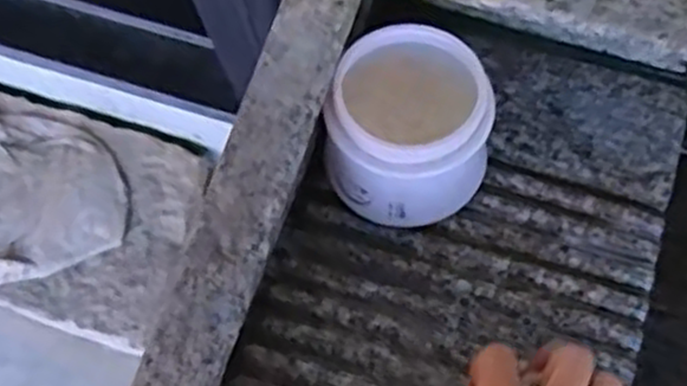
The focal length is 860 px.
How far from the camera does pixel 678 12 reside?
46.6 centimetres

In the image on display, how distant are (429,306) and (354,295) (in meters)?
0.045

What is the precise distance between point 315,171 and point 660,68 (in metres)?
0.239

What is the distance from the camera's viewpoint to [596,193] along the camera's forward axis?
0.537 m

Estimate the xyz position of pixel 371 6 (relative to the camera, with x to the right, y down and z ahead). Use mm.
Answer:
(20, -126, 592)

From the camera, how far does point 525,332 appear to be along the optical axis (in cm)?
49.2

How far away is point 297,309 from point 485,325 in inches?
4.33

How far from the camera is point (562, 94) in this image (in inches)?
22.52

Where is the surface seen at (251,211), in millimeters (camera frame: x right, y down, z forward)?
(-47, 10, 447)

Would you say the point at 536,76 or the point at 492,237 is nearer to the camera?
the point at 492,237

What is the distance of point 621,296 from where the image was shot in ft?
1.642

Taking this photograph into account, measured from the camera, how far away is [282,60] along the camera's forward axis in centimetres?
47.6

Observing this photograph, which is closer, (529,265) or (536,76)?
(529,265)

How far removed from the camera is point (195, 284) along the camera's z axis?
433 millimetres

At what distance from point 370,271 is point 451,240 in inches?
2.09

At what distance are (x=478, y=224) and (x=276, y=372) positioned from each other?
0.151 metres

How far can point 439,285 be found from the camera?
1.676 feet

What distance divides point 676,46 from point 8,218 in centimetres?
92.2

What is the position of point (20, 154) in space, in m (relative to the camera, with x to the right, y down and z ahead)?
(-0.430, -0.050, 1.180)

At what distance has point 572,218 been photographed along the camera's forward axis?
52.8 cm
